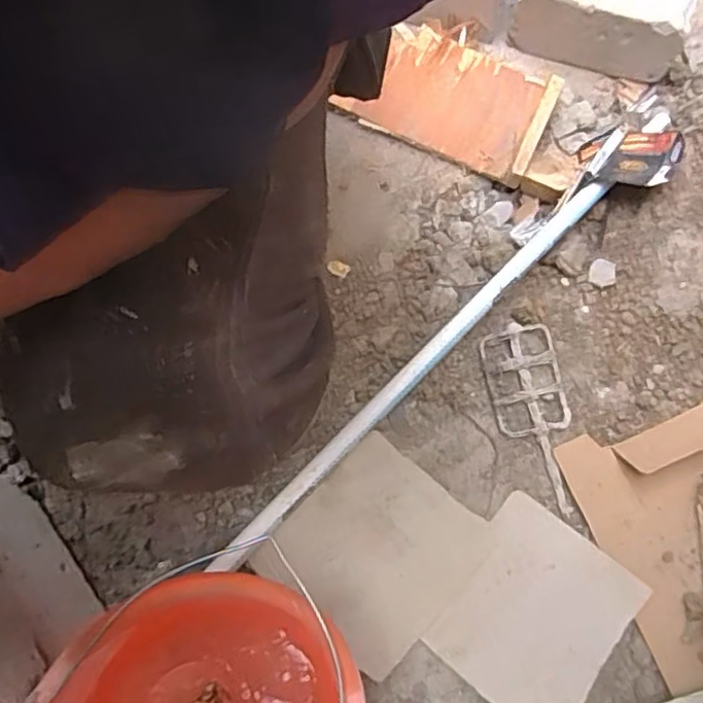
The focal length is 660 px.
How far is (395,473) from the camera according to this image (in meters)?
0.649

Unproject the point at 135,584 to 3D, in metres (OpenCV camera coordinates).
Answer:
(-0.199, 0.218, 0.631)

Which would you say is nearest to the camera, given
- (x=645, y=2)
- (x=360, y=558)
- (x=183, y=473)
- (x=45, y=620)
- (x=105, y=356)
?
(x=105, y=356)

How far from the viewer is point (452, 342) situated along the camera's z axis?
27.04 inches

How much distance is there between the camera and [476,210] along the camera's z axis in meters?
0.778

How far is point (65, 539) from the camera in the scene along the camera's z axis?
2.089 ft

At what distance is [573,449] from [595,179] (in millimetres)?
310

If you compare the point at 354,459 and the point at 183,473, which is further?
the point at 354,459

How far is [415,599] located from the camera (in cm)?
60.8

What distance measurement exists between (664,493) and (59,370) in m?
0.562

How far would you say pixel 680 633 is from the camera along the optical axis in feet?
1.926

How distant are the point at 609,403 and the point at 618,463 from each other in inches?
2.62

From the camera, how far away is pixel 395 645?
0.595 m

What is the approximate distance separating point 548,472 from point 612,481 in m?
0.063

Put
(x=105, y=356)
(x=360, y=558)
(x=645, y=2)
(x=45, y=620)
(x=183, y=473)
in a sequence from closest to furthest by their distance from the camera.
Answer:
(x=105, y=356) < (x=183, y=473) < (x=45, y=620) < (x=360, y=558) < (x=645, y=2)

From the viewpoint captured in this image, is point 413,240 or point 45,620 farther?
point 413,240

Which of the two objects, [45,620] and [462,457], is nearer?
[45,620]

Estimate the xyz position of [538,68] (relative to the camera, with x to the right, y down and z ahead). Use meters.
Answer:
(0.237, -0.353, 0.811)

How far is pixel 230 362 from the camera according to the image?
0.279m

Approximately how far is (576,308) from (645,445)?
0.173m

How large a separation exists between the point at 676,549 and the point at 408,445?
27.7 centimetres

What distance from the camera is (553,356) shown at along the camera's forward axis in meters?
0.682

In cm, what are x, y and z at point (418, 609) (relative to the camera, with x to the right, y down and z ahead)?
(6.4, 24.0, 60.5)
